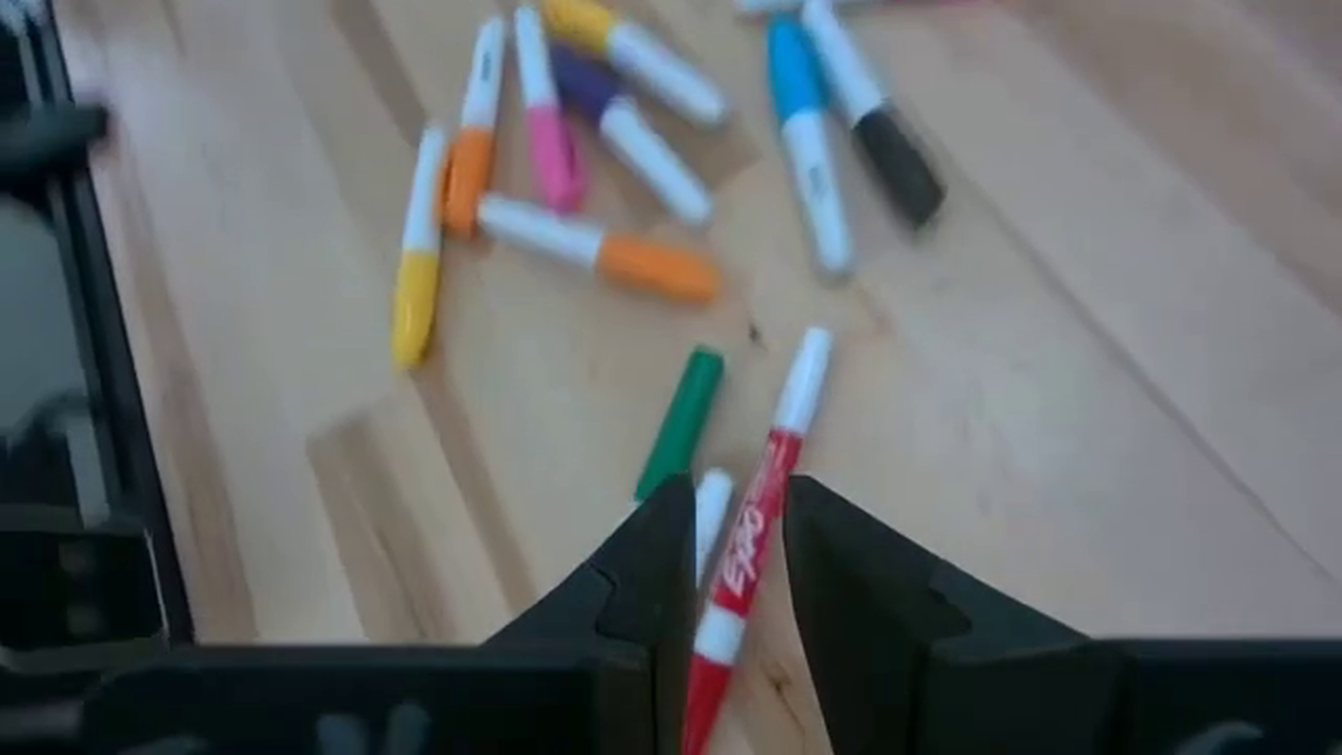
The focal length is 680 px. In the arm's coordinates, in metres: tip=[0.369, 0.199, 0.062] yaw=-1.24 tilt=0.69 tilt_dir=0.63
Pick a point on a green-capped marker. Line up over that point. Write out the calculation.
Green-capped marker: at (680, 426)
Where the gripper would land: (780, 532)
Gap right in the picture ≈ -0.025 m
Gap up in the picture ≈ 0.029 m
Picture right, in the arm's axes = (cos(yaw), sin(yaw)) = (cos(-1.24), sin(-1.24)) = (0.325, -0.946)
Picture up, in the arm's axes = (-sin(yaw), cos(yaw)) = (0.946, 0.325)
Move = gap right · picture right + gap up · picture up = -0.025 · (0.325, -0.946) + 0.029 · (0.946, 0.325) = (0.019, 0.033) m
New position = tip + move = (0.369, 0.199) + (0.019, 0.033) = (0.388, 0.232) m
Distance to move = √(0.019² + 0.033²) = 0.038 m
Lined up already (within 0.02 m)? 0.038 ≥ 0.02, so no
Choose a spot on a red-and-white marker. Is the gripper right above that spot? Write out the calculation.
Red-and-white marker: at (749, 531)
Where the gripper would land: (780, 532)
Gap right in the picture ≈ -0.007 m
Gap up in the picture ≈ 0.000 m
Picture right, in the arm's axes = (cos(yaw), sin(yaw)) = (cos(-1.24), sin(-1.24)) = (0.325, -0.946)
Picture up, in the arm's axes = (-sin(yaw), cos(yaw)) = (0.946, 0.325)
Move = gap right · picture right + gap up · picture up = -0.007 · (0.325, -0.946) + 0.000 · (0.946, 0.325) = (-0.002, 0.007) m
New position = tip + move = (0.369, 0.199) + (-0.002, 0.007) = (0.367, 0.206) m
Distance to move = √((-0.002)² + 0.007²) = 0.007 m
Lined up (within 0.02 m)? 0.007 < 0.02, so yes
